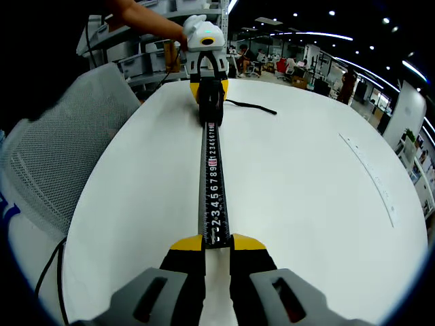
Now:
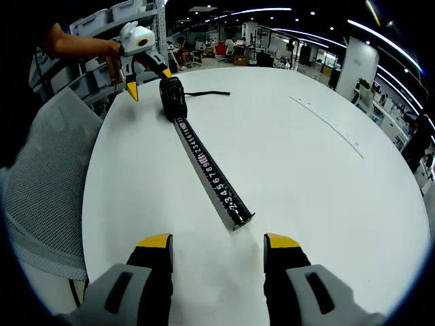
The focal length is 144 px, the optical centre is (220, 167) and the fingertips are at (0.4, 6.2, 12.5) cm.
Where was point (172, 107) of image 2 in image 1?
[207, 110]
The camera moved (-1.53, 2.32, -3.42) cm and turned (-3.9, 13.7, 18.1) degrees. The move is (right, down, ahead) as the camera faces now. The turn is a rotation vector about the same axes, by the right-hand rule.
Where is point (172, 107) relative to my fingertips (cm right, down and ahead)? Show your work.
In image 1: (207, 110)
Lens distortion: too large to triangulate
Estimated depth ~ 25.6 cm
Right of the camera ~ -9.5 cm
Down from the camera ~ -11.9 cm
Offset = (right, down, depth) - fingertips = (-9.5, -11.9, 25.6) - (0.4, 6.2, 12.5) = (-9.9, -18.1, 13.1) cm
Between the fingers? no
